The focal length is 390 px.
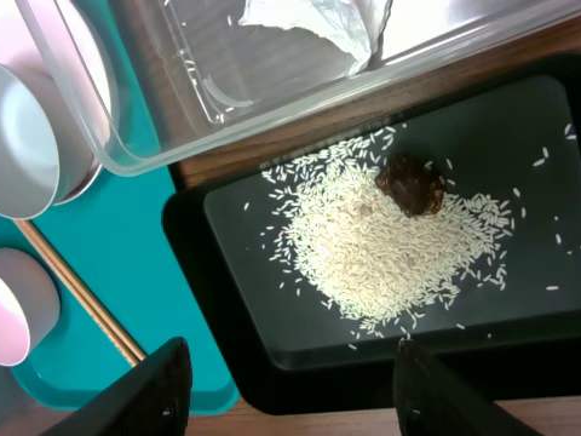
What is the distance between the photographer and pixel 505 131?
0.743 feet

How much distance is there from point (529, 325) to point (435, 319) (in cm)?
5.9

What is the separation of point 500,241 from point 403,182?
76 mm

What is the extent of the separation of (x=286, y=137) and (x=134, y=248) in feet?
0.578

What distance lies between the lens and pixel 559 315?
0.823ft

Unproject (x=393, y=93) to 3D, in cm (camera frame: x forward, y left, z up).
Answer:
(24.0, -6.4, 7.6)

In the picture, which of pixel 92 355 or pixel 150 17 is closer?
pixel 150 17

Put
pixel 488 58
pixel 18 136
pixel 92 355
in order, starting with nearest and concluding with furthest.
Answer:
pixel 488 58
pixel 18 136
pixel 92 355

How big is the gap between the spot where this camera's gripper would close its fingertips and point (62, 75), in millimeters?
180

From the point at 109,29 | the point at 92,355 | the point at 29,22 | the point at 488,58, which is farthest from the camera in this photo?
the point at 92,355

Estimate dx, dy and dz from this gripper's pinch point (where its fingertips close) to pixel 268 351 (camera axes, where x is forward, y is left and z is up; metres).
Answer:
(0.242, 0.019, -0.080)

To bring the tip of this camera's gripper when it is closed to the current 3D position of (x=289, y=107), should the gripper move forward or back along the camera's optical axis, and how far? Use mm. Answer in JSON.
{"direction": "forward", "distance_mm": 75}

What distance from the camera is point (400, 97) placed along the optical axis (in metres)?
0.239

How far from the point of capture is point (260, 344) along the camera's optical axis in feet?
1.099

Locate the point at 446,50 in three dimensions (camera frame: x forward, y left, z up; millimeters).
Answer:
(219, -88, 94)

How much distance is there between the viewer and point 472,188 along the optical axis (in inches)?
9.52

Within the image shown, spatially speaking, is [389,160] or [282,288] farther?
[282,288]

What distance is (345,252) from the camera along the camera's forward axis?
11.13 inches

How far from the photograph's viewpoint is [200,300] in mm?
293

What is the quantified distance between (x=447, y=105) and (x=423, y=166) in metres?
0.038

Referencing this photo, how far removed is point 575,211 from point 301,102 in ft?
0.588

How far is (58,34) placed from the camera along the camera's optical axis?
7.44 inches

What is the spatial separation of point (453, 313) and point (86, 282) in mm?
331

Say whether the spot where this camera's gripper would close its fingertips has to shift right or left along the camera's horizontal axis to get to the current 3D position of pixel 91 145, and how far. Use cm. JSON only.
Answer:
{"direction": "left", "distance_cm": 10.0}

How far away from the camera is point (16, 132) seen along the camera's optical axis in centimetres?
33.7

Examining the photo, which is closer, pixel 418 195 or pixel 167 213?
pixel 418 195

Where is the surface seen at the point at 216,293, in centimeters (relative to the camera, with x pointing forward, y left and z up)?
(30.8, 5.8, -5.9)
